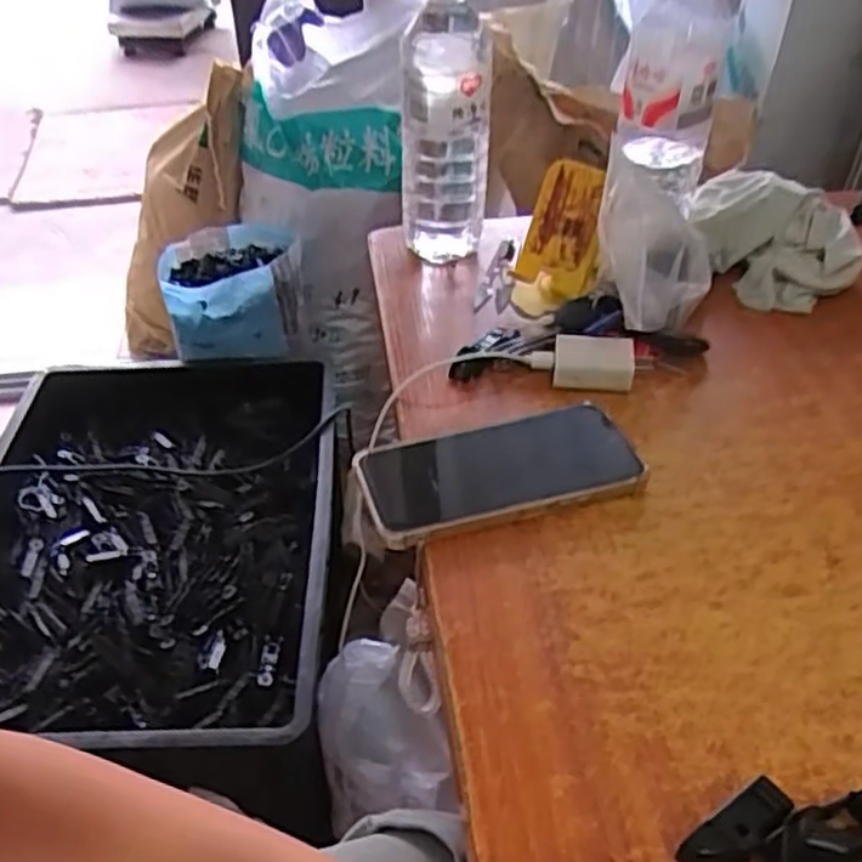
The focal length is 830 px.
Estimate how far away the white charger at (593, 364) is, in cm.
57.6
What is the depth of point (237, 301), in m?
1.110
